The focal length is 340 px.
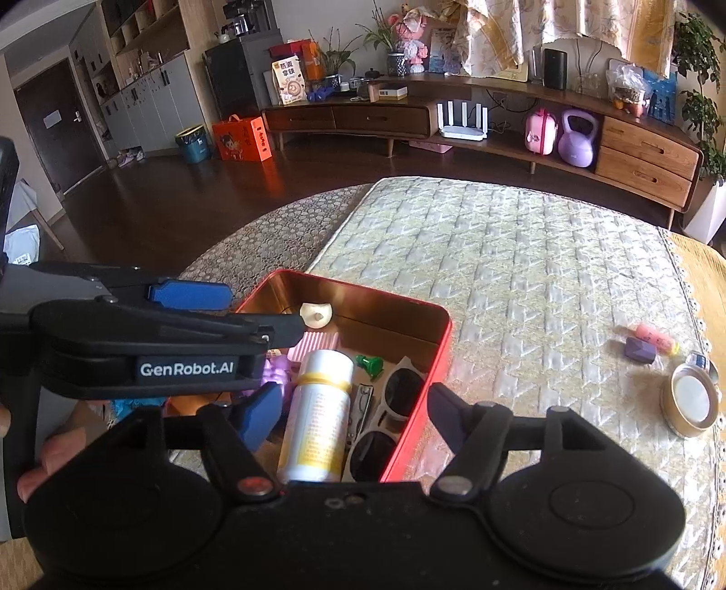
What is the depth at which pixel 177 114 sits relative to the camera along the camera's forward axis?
2342 millimetres

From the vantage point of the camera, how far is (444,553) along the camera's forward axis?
0.041 metres

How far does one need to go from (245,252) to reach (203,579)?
1.591 ft

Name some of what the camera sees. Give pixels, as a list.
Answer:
- round lid [692, 400]
- tin [443, 336]

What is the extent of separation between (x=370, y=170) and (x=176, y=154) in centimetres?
227.8

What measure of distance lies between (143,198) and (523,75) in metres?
2.665

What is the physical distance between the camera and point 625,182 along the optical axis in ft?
3.481

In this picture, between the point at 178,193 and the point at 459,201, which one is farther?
the point at 178,193

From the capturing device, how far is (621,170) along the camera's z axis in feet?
3.418

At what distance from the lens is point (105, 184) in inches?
115.94

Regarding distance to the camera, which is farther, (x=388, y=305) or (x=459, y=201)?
(x=459, y=201)

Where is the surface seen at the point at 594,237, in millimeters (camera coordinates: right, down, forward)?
(341, -104, 389)

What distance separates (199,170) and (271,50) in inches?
41.78

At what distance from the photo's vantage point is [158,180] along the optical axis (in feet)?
7.723

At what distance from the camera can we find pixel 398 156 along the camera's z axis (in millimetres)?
1765

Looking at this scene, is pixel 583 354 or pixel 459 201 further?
pixel 459 201

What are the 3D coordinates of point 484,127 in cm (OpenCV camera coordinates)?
(64.6, -91.8, 143.8)

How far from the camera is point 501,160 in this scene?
1.581 metres
